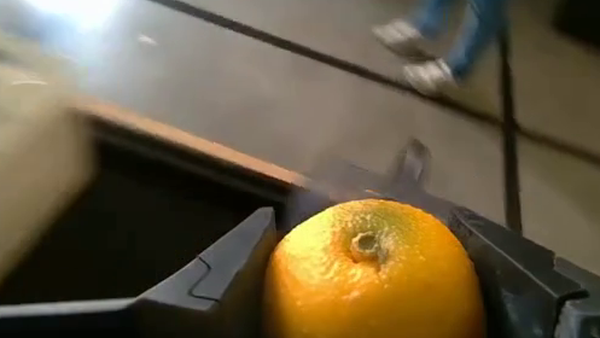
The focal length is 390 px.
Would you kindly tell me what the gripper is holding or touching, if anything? The gripper is holding an orange citrus fruit.
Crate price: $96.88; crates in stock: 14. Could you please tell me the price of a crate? $96.88 per crate
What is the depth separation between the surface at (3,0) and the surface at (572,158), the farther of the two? 0.23 meters
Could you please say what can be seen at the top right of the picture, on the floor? It is a person's lower legs and feet, in blue trousers and light-coloured shoes.
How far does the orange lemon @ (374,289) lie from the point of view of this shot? 0.07 meters
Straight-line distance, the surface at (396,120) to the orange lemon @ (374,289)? 1.65 meters
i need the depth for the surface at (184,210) 0.28 meters
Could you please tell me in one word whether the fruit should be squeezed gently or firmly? Gently
